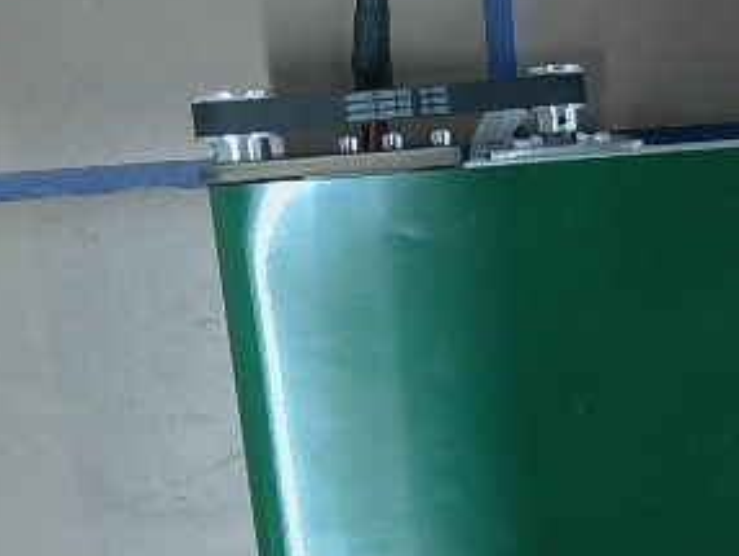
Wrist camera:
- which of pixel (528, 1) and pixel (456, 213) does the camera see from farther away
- Farther: pixel (528, 1)
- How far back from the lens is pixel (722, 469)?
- Somewhere near 0.374 metres.
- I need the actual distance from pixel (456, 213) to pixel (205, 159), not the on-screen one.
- Close to 0.117 metres.
